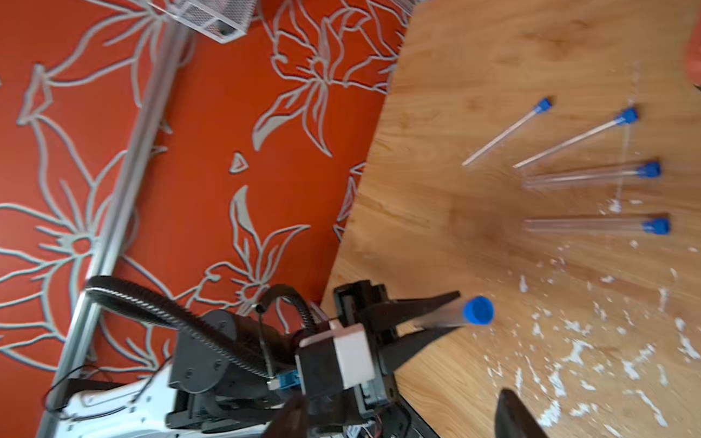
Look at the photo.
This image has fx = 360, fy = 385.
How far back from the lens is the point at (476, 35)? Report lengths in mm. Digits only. 631
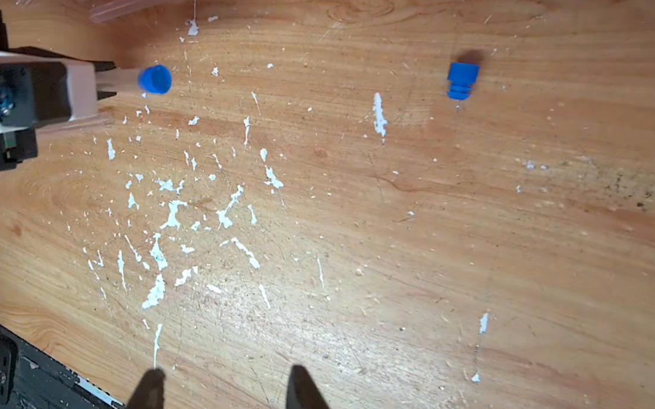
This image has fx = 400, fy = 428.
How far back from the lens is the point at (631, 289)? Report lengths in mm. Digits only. 272
